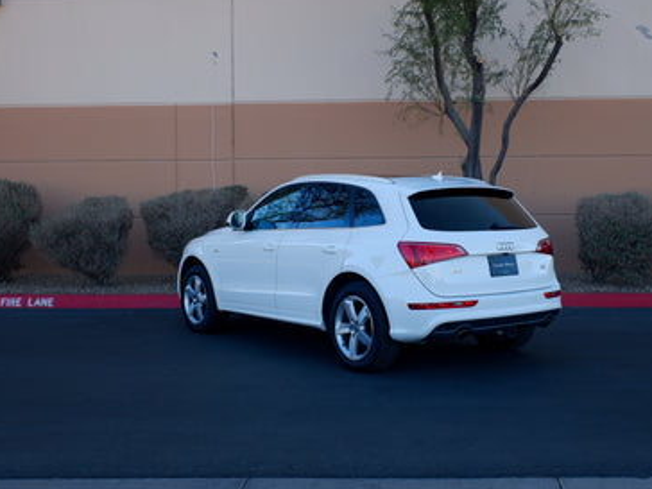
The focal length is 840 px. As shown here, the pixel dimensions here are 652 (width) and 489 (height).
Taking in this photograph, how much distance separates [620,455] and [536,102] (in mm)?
9791

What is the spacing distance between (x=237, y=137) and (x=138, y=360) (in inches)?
282

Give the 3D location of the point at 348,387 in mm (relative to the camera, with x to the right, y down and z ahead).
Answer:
(187, 1164, 6845)

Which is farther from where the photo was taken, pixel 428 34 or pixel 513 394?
pixel 428 34

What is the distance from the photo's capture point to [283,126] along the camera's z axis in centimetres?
1450

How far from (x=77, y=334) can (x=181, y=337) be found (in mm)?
1258

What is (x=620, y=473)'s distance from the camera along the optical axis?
4713 mm

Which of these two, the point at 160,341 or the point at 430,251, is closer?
the point at 430,251

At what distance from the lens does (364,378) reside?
23.3ft

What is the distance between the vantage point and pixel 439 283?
22.1 feet

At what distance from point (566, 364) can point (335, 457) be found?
3.22 meters

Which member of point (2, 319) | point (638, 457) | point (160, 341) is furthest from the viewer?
point (2, 319)

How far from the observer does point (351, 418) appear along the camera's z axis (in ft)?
19.6

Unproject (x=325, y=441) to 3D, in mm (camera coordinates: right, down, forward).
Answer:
(-1, 1271, 5455)

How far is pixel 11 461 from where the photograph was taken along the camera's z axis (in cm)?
527

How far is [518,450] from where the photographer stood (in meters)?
5.16

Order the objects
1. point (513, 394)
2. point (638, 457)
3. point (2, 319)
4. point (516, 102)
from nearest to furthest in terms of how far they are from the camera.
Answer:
point (638, 457)
point (513, 394)
point (2, 319)
point (516, 102)

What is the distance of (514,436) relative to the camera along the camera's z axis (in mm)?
5453

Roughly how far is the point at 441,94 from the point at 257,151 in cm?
345

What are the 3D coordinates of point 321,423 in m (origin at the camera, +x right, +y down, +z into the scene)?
(-0.03, 1.24, 5.86)

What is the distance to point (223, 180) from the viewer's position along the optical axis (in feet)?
48.2

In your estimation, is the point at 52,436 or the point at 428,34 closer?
the point at 52,436

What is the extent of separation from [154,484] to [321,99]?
1040 cm
